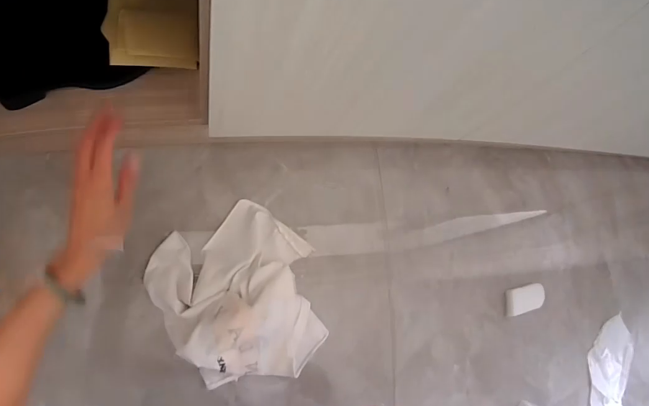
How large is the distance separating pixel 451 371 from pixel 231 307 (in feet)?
1.324

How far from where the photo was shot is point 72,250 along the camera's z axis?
320mm

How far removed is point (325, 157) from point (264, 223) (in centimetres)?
15.2

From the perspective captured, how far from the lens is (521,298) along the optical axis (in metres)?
0.648

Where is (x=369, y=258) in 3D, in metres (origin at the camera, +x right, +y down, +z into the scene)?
(0.073, 0.087, 0.603)

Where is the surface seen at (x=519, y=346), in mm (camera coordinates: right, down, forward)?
(406, 278, 661)

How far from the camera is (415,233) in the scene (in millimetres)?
635

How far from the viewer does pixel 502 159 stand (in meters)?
0.732

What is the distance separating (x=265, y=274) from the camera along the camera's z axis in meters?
0.522

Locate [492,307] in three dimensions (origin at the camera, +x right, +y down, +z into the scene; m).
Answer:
(0.329, 0.193, 0.664)

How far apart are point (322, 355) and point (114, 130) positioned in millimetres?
425

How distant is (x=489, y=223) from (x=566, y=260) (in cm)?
26.8

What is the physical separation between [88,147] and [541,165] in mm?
863

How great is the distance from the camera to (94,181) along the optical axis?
339 millimetres

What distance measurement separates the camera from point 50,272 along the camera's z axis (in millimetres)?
297

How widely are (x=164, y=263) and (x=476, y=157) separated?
0.589 metres

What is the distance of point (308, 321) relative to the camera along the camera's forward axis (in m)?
0.546

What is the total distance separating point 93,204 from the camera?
33.4 centimetres
